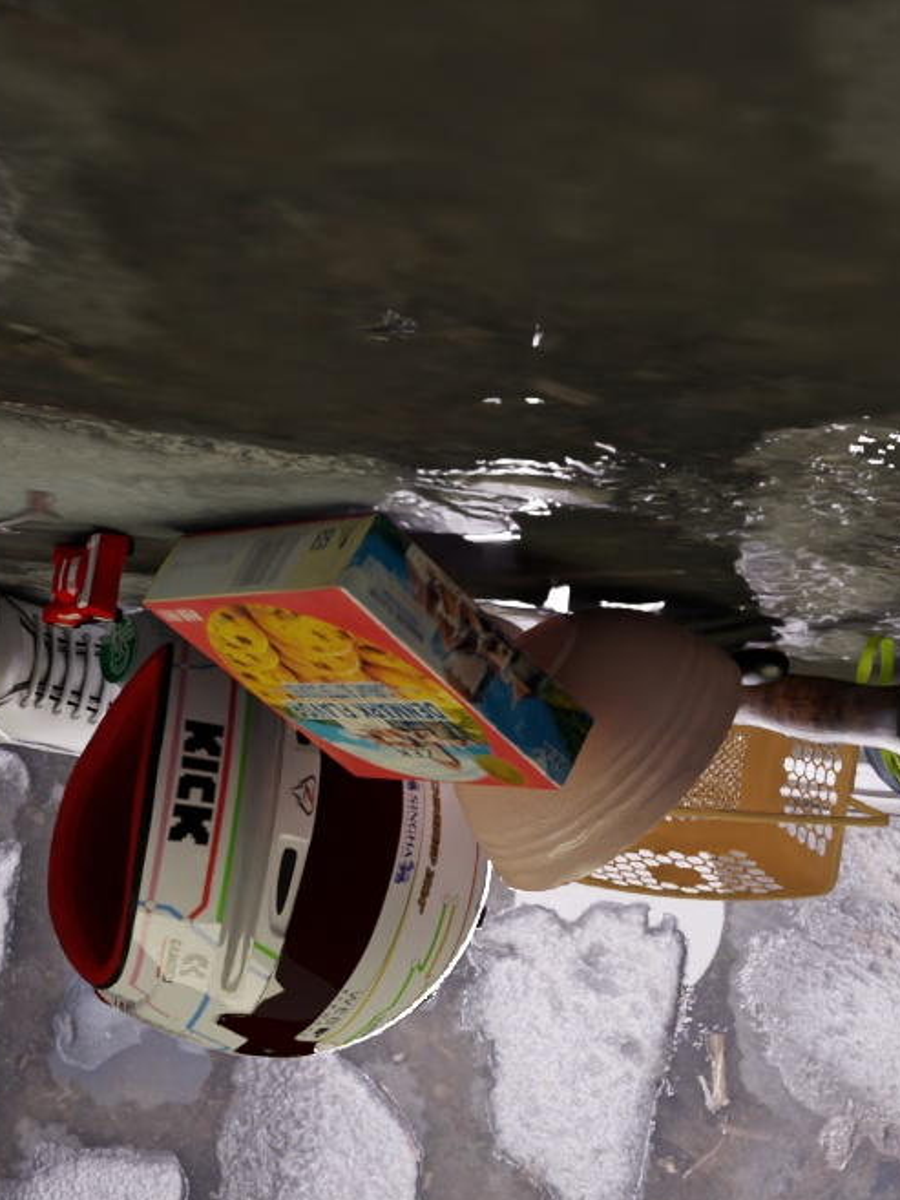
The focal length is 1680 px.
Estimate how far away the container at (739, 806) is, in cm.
103.0
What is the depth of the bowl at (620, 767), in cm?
78.7
